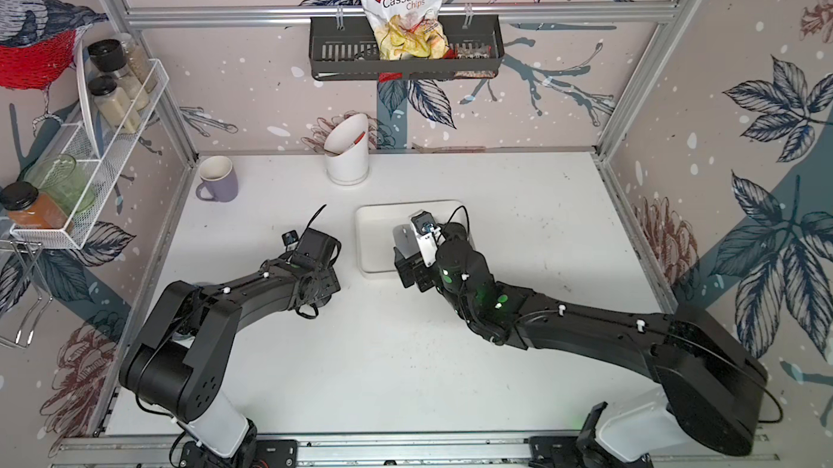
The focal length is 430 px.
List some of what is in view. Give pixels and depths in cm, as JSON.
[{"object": "chrome wire rack", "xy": [30, 341], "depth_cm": 62.0}, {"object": "white slanted utensil holder", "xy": [347, 149], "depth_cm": 105.9}, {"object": "orange sauce jar", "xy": [25, 205], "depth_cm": 59.5}, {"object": "purple ceramic mug", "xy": [219, 179], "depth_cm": 103.6}, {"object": "green glass bowl", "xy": [57, 175], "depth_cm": 71.5}]
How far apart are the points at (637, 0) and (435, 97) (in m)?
0.498
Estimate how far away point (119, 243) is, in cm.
95.5
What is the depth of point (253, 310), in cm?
56.3
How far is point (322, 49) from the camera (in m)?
0.951
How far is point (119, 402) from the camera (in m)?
0.820
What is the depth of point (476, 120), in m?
1.221
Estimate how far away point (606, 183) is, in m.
1.183
